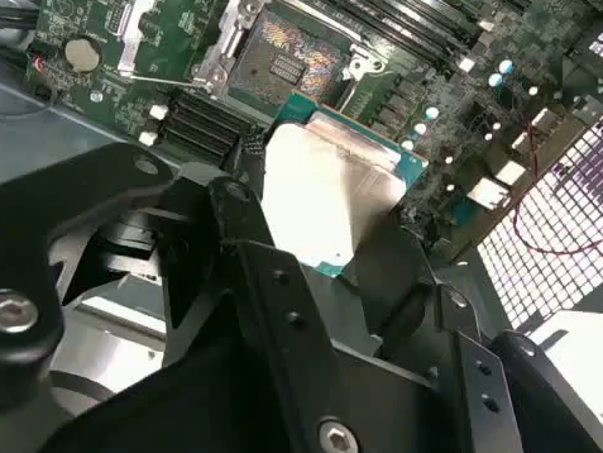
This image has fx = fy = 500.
Which is closer to where the photo was taken from, the spot at pixel [473, 120] or the spot at pixel [592, 452]?

the spot at pixel [592, 452]

The spot at pixel [335, 157] vs the spot at pixel [568, 265]: is the first one nearer the camera? Answer yes or no.

yes

For this image, is the spot at pixel [311, 13] less than 50 cm away from the camera? Answer yes or no.

yes

Give me the depth of the spot at pixel [553, 123].

31.1 cm

Estimate depth: the spot at pixel [489, 47].

29.8 cm

Straight-line distance, the spot at pixel [592, 452] to the spot at pixel [473, 120]?

26.0 cm

